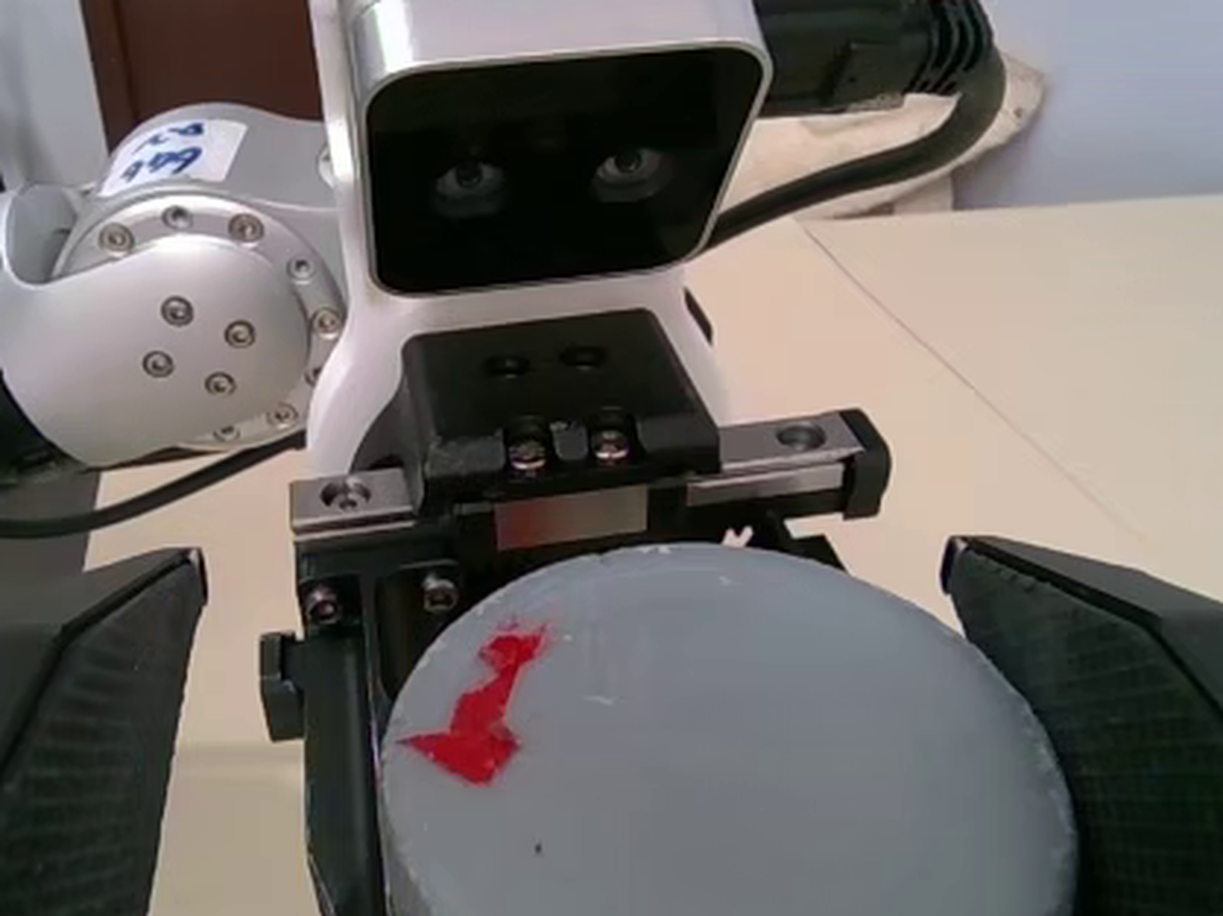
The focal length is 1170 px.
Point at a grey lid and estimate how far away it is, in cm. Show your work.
Position in the image: (750, 894)
Opposite edges: (387, 847), (1075, 847)
Size in the image = 1075 - 387 = 688 px
True size: about 4.5 cm
Depth = focal length * true size / size in the image = 1170 * 4.5 / 688 = 7.7 cm
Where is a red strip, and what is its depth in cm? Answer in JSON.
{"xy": [478, 744], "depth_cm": 8.2}
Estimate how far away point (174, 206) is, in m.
0.210
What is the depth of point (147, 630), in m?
0.086
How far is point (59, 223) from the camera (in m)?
0.233
